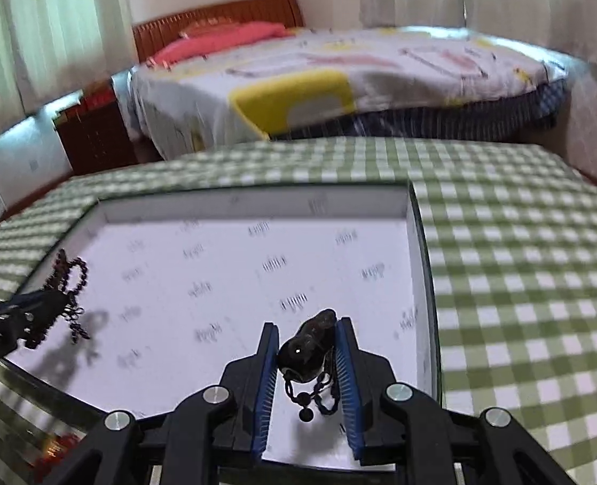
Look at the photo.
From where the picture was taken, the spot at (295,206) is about 0.282 meters away.
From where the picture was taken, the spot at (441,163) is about 0.381 meters away.
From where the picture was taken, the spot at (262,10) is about 2.201 meters away.
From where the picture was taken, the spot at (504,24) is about 1.024 meters away.
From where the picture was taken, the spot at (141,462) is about 0.061 meters away.
